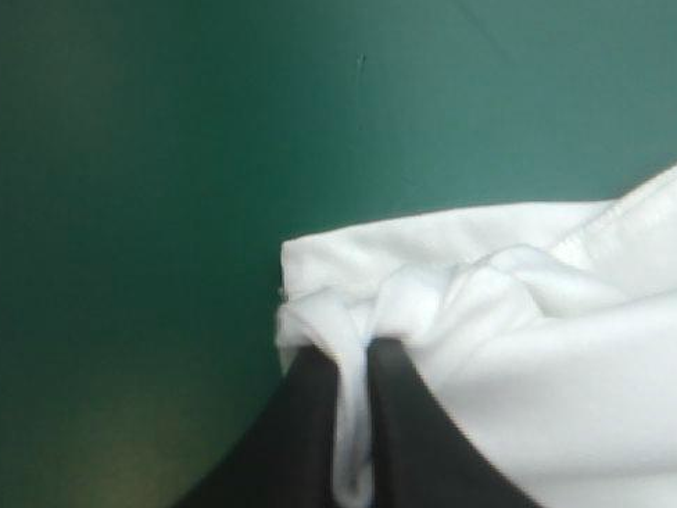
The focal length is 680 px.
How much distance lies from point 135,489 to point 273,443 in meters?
0.14

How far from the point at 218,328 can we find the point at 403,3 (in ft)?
0.38

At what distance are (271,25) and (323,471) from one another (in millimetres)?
167

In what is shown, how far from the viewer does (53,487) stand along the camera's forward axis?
0.21m

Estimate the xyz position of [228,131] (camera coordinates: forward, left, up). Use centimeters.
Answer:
(21.4, 3.5, 3.9)

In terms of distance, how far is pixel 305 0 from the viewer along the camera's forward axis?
21.7 cm

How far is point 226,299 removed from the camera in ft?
0.69

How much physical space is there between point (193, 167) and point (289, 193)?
0.104 ft

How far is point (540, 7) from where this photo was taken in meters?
0.21

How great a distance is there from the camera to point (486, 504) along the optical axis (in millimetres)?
71

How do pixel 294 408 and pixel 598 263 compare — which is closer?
pixel 294 408

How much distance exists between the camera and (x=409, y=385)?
9.8 cm

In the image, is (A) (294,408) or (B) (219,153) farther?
(B) (219,153)

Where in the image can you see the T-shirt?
(537, 340)

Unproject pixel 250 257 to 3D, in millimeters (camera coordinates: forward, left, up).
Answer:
(210, 27, -1)

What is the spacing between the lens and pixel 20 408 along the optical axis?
21.4 centimetres

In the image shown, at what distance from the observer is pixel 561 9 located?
0.682ft
